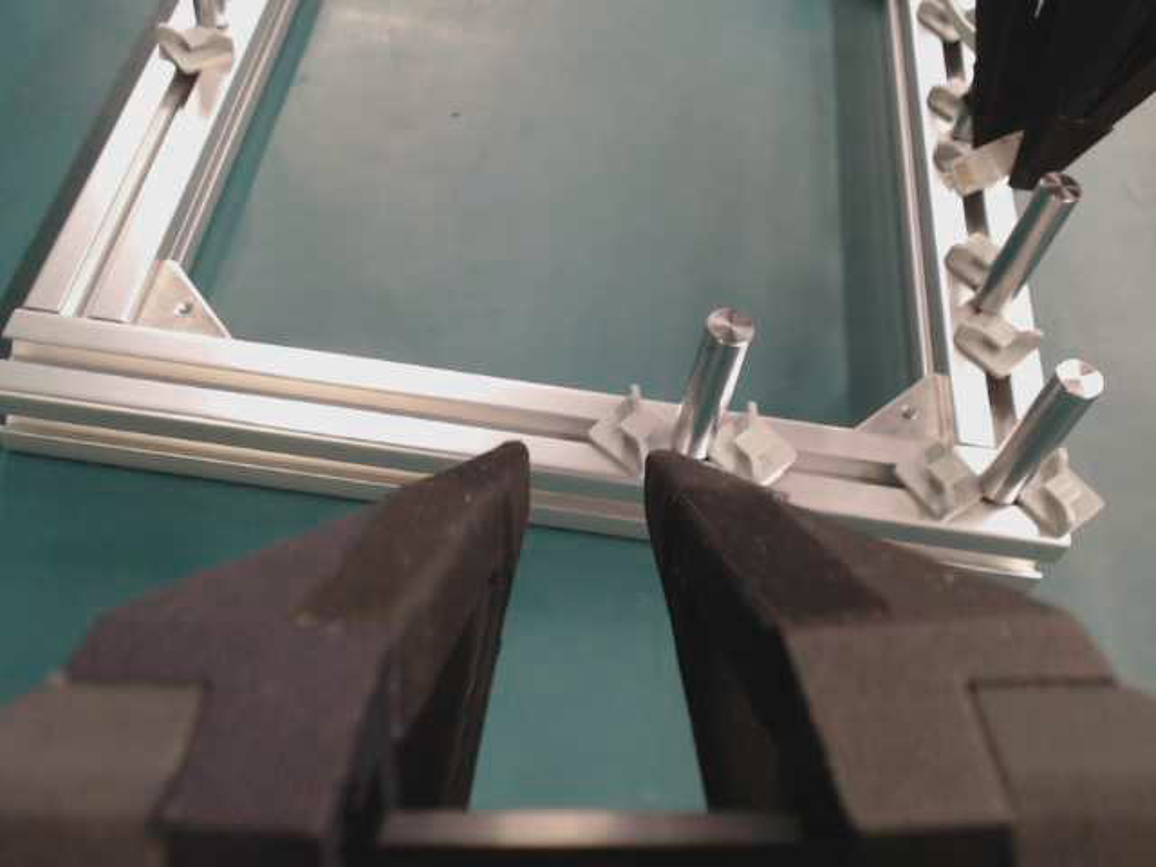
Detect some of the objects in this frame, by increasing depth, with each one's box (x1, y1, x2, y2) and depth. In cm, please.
1. silver metal rod: [672, 309, 755, 459], 28.6 cm
2. silver metal rod: [981, 359, 1104, 504], 28.6 cm
3. aluminum profile frame: [0, 0, 1071, 582], 32.1 cm
4. silver metal bracket: [1019, 448, 1105, 536], 32.2 cm
5. silver metal rod: [975, 173, 1082, 314], 32.3 cm
6. silver metal bracket: [587, 385, 672, 477], 32.4 cm
7. silver metal bracket: [894, 443, 983, 520], 32.5 cm
8. silver metal bracket: [708, 401, 798, 486], 32.7 cm
9. silver metal bracket: [135, 260, 231, 338], 34.6 cm
10. silver metal bracket: [856, 374, 954, 443], 35.0 cm
11. silver metal bracket: [954, 305, 1044, 379], 35.5 cm
12. silver metal bracket: [945, 233, 999, 289], 37.1 cm
13. silver metal bracket: [157, 23, 235, 76], 39.0 cm
14. silver metal bracket: [927, 79, 968, 123], 41.5 cm

